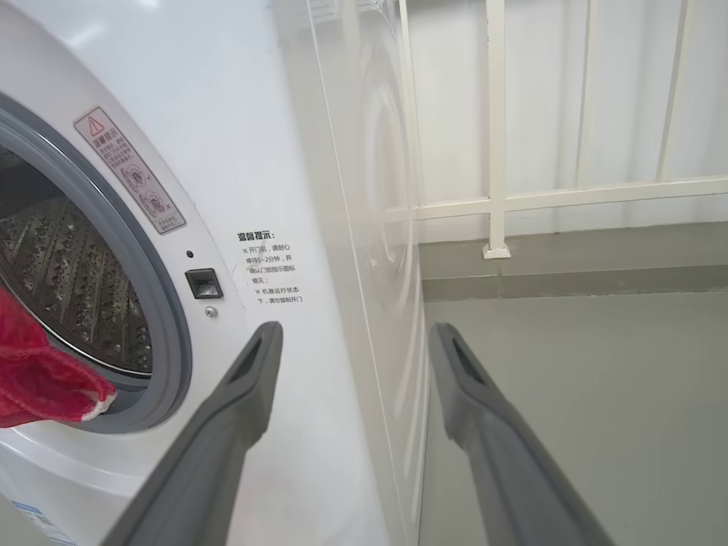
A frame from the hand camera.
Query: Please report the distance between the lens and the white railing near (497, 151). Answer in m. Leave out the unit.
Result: 1.041
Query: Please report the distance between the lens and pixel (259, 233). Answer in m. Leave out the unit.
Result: 0.209
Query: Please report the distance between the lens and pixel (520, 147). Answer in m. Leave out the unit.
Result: 1.131
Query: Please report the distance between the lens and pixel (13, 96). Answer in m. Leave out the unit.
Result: 0.222
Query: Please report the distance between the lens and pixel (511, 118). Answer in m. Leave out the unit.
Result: 1.107
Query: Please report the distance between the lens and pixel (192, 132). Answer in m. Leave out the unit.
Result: 0.191
